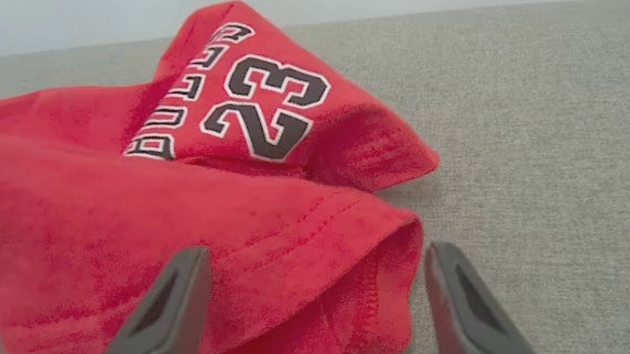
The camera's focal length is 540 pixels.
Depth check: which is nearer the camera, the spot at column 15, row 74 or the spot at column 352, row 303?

spot at column 352, row 303

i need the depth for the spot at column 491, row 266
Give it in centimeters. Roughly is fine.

17

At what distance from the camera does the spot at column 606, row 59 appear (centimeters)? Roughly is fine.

27

